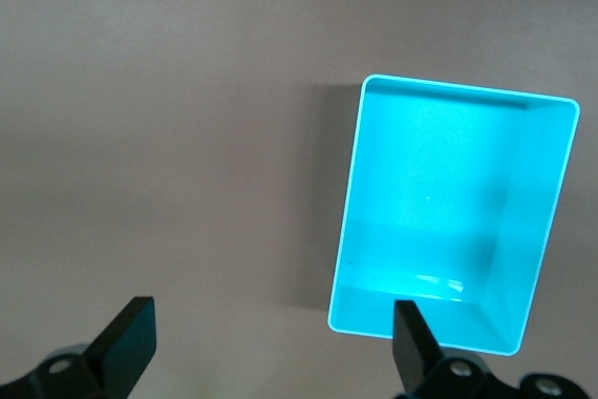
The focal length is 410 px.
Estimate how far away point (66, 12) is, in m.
0.54
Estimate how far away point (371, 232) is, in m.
0.56
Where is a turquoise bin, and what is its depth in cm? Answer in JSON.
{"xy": [456, 172], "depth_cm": 53.6}
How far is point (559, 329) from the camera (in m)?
0.57
